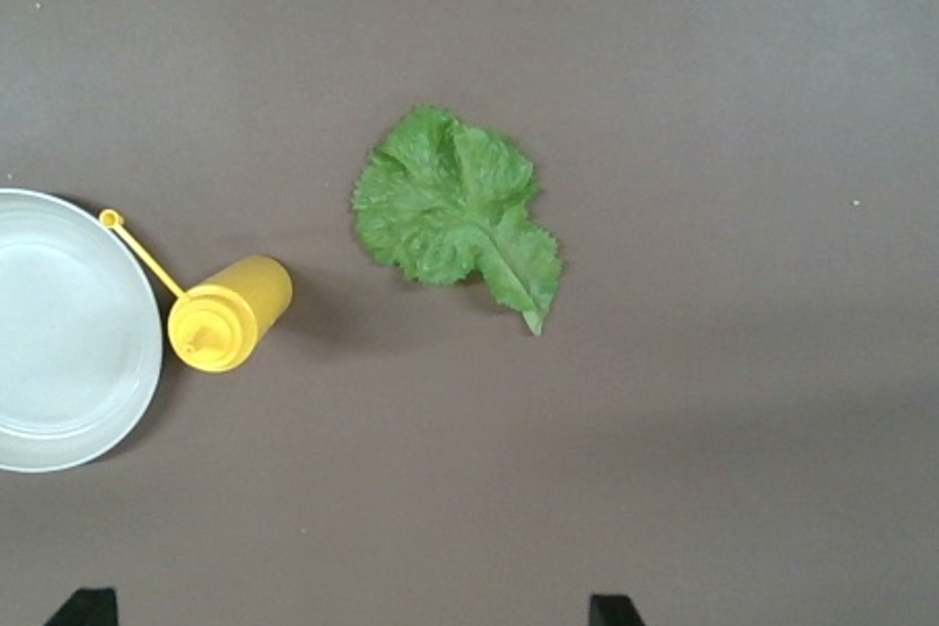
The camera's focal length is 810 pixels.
### Suppose the yellow squeeze bottle at (222, 316) gets towed away from the leaf. Which side of the yellow squeeze bottle at (222, 316) is at the front, left or right?
left

### Which side of the leaf, left or right in the camera view, faces away from the yellow squeeze bottle at (222, 316)?
right

